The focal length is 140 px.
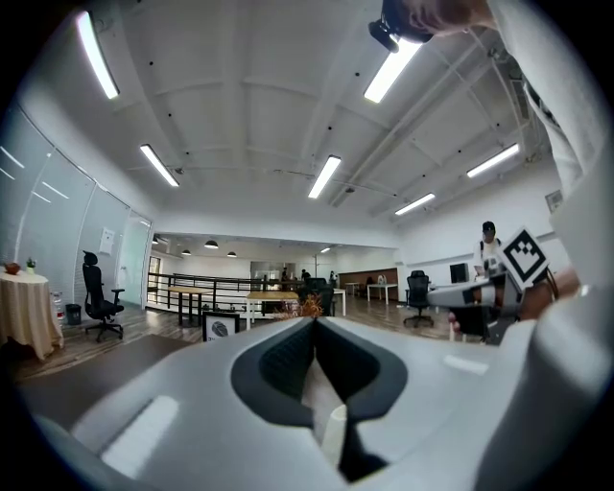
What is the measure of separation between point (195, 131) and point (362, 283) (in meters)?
6.499

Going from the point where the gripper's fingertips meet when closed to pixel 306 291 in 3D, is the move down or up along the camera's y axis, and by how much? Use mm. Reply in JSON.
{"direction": "down", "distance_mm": 559}

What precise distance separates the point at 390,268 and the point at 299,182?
14.931 ft

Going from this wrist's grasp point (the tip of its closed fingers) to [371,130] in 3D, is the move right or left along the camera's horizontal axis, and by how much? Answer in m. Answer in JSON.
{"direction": "right", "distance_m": 1.088}

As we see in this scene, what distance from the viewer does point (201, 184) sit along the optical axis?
3.352 meters

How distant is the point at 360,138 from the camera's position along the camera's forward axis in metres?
2.283

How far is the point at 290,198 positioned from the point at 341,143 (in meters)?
2.084

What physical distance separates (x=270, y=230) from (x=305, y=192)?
146.2 cm

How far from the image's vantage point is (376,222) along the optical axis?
478.6 cm

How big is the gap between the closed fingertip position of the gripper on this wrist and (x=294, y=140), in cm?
317.4

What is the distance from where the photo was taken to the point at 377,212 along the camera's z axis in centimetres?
450.3

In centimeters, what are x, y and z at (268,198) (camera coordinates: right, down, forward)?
(-118.9, -132.8, 384.3)

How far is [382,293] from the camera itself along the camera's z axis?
213.01 inches

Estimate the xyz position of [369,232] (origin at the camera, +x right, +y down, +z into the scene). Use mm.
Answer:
(1958, -430, 4597)

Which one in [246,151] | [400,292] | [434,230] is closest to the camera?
[246,151]

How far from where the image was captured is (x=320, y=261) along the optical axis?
509.2cm

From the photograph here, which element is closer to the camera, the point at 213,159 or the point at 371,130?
the point at 371,130

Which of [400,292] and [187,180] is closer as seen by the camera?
[187,180]

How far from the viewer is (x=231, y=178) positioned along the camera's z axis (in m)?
3.328

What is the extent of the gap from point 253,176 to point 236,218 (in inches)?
45.34

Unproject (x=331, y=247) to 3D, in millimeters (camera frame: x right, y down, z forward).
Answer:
(761, 90, 5278)

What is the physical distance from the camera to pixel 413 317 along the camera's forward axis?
8.436ft

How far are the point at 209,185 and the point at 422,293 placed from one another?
603.8 cm

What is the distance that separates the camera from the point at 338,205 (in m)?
4.263

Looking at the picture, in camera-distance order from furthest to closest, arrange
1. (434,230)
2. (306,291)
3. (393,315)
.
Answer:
(434,230)
(393,315)
(306,291)

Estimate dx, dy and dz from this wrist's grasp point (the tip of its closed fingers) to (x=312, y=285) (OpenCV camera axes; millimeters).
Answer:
(12, 474, 1760)

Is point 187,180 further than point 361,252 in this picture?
No
